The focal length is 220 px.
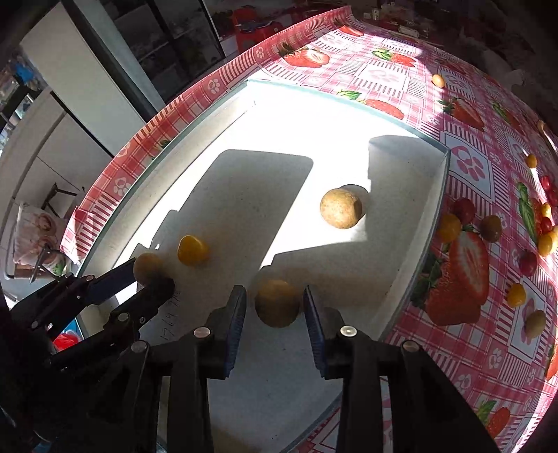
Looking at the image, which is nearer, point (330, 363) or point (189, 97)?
point (330, 363)

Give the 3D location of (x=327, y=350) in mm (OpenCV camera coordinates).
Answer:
(20, 40, 68)

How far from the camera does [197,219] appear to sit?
0.165 m

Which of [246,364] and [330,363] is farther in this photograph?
[246,364]

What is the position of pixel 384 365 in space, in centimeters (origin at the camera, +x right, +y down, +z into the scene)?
(4.1, 4.7, 6.1)

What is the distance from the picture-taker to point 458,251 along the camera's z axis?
4.65 inches

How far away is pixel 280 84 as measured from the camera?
0.560ft

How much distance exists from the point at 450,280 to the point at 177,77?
1.970 meters

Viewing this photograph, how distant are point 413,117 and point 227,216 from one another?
224mm

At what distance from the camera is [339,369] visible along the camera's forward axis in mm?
62

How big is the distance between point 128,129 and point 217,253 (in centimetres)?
130.2

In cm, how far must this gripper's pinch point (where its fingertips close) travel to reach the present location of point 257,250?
3.5

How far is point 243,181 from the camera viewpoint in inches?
6.71

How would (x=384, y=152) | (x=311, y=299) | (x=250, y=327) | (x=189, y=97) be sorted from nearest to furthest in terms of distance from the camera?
(x=311, y=299), (x=250, y=327), (x=384, y=152), (x=189, y=97)

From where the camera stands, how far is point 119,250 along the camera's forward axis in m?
0.169

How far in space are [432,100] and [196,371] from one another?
0.347 m

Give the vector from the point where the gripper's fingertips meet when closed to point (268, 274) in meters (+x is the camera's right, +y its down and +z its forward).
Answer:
(-0.004, -0.013, 0.008)

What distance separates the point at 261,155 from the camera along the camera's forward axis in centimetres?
17.7

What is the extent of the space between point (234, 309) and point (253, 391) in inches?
2.66

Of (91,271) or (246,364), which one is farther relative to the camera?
(91,271)

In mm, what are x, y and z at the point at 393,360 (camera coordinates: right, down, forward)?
(44, 45, 61)

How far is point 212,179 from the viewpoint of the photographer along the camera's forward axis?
17.8cm

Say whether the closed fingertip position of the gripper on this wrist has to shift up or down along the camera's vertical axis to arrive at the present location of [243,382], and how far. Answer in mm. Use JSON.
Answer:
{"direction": "down", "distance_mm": 56}

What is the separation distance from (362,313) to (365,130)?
0.148 meters

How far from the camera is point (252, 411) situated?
105 millimetres

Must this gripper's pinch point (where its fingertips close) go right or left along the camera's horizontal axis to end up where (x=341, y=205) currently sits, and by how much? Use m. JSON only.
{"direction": "right", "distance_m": 0.039}

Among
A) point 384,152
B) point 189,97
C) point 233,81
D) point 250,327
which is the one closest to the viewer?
point 250,327
